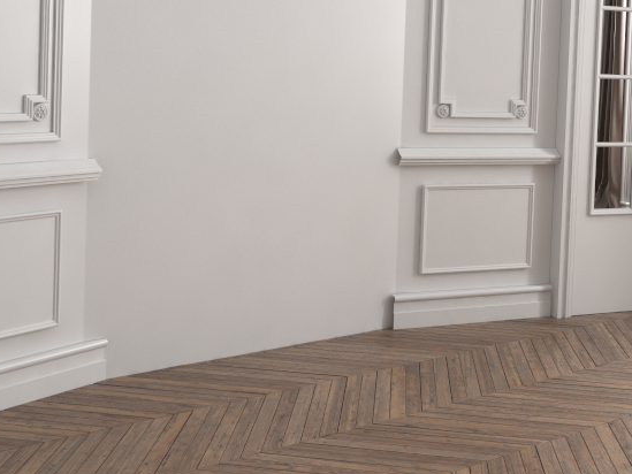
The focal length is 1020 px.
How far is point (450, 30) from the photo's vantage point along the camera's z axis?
4548mm

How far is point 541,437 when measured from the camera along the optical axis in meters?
3.38

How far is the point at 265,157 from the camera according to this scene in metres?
4.15

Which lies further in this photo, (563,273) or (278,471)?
(563,273)

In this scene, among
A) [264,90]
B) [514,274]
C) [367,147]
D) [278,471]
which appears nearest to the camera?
[278,471]

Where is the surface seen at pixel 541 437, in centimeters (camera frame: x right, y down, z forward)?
(74, 65, 338)

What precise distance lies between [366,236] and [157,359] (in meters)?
1.07

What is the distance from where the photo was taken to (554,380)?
156 inches

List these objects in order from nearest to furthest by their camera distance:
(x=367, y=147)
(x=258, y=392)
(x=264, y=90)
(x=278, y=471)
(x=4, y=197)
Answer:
1. (x=278, y=471)
2. (x=4, y=197)
3. (x=258, y=392)
4. (x=264, y=90)
5. (x=367, y=147)

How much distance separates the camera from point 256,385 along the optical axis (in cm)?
385

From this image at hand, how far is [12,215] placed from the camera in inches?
137

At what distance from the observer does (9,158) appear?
346 centimetres

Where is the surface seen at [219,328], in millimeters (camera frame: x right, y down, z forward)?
(-379, 355, 4152)

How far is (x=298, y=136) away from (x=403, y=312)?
3.25 feet

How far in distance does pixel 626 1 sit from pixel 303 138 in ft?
5.97

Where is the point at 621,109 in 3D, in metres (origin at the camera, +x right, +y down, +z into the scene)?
(1.50, -0.62, 4.88)

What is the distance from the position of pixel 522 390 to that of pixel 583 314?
4.24 feet

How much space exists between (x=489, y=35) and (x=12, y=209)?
7.52 ft

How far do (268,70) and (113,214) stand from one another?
85 centimetres

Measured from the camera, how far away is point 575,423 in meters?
3.50

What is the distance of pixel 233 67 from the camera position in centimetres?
399

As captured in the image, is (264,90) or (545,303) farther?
(545,303)

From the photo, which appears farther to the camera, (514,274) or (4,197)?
(514,274)
